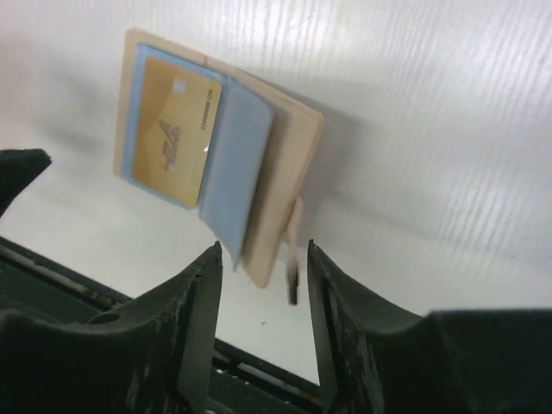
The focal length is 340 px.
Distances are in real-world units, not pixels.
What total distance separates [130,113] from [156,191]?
0.06 m

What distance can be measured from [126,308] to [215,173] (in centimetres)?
13.9

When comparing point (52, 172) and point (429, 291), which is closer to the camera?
point (429, 291)

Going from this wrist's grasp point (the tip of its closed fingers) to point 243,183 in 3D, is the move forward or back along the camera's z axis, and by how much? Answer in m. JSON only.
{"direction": "forward", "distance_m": 0.042}

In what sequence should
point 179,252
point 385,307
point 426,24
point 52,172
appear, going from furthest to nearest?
1. point 52,172
2. point 179,252
3. point 426,24
4. point 385,307

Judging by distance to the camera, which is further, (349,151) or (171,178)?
(171,178)

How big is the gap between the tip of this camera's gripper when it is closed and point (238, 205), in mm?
56

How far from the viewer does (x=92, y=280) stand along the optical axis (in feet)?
1.06

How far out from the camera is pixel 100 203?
0.924 ft

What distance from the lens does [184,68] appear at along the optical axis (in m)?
0.21

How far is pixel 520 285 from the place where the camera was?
17.9 centimetres

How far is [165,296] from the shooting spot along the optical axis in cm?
9.0

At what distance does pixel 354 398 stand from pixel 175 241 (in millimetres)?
221

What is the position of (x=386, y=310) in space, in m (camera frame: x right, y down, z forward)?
(0.025, 0.024, 0.078)

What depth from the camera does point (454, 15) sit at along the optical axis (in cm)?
15.2

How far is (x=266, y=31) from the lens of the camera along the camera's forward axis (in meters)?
0.19

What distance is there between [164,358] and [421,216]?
159 mm

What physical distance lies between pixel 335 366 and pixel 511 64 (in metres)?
0.16

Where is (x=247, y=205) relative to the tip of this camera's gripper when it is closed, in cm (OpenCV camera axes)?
(-1.2, -2.1, 4.3)

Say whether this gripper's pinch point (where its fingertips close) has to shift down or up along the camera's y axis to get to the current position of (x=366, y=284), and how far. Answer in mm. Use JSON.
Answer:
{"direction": "down", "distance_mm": 28}

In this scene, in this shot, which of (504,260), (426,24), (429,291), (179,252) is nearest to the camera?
(426,24)

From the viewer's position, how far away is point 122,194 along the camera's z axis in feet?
0.88

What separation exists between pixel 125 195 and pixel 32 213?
13.0cm

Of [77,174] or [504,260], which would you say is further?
[77,174]

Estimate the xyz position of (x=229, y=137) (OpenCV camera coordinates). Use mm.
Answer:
(-29, -42, 199)

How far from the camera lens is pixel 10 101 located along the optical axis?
0.925 ft

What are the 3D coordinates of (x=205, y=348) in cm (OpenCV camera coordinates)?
(-2.2, 4.3, 10.4)
